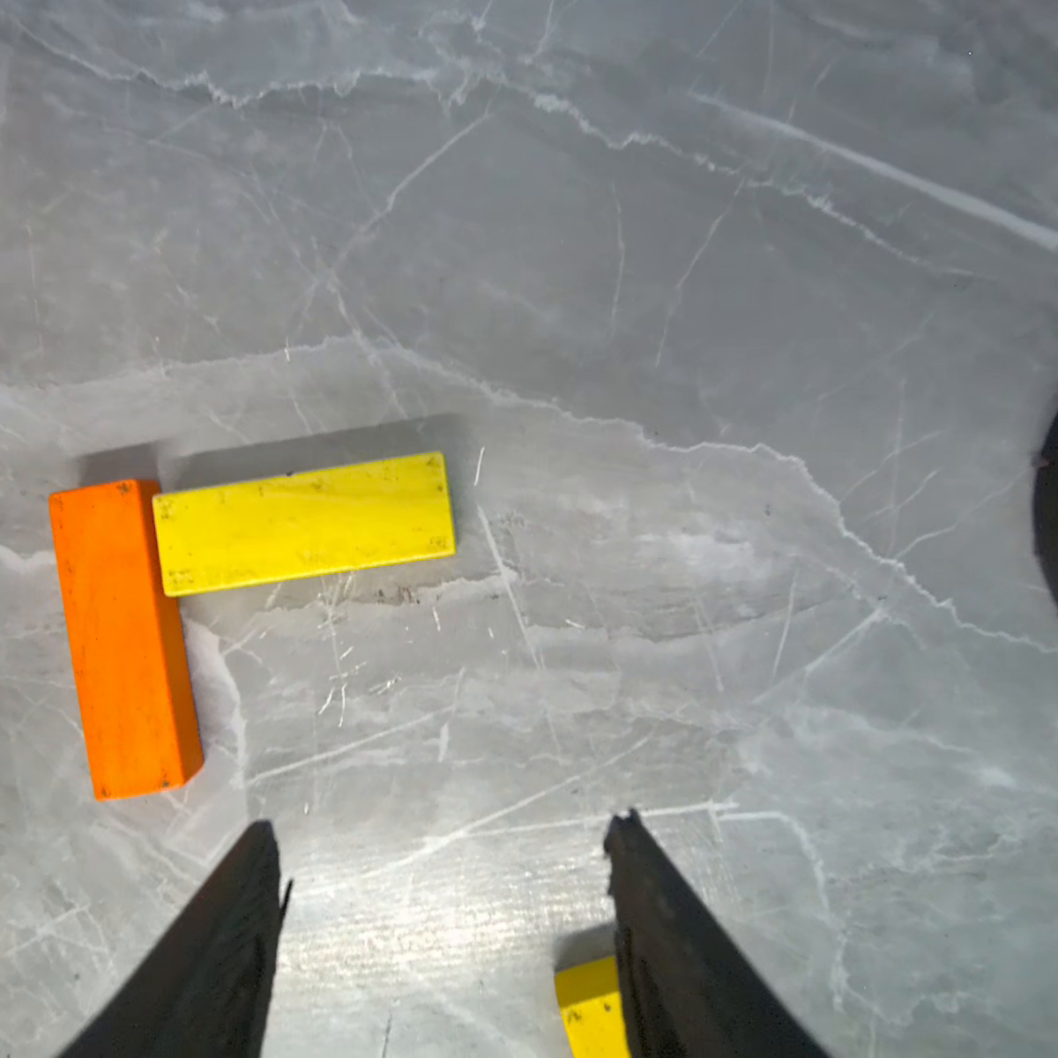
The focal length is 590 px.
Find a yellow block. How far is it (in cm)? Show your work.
Pixel: (305, 524)
Opposite edges: (158, 547), (452, 503)
Size in pixels = √((452 - 158)² + (547 - 503)²) = 297 px
Actual size ≈ 9.0 cm
Distance = focal length × actual size / size in pixels = 590 × 9.0 / 297 = 17.9 cm
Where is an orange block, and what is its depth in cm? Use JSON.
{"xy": [124, 637], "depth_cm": 18.1}
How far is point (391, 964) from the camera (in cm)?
19.1
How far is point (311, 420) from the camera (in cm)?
19.3
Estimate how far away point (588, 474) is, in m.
0.189
